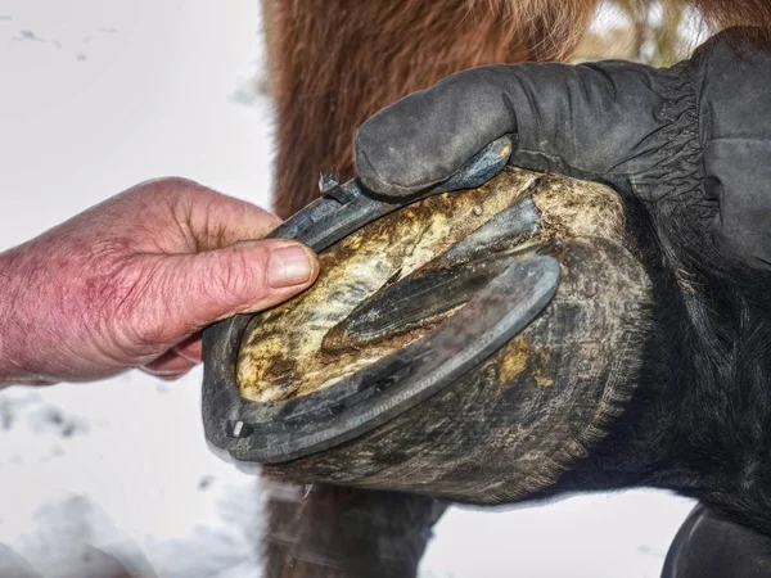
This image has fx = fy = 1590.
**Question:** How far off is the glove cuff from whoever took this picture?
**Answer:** 630 millimetres

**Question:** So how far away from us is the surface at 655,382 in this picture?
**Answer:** 633 millimetres

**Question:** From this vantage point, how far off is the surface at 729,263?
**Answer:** 644 millimetres

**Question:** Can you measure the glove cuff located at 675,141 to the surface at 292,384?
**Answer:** 180 millimetres

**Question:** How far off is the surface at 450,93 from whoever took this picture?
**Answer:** 602 millimetres

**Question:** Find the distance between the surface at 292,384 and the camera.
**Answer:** 632 millimetres

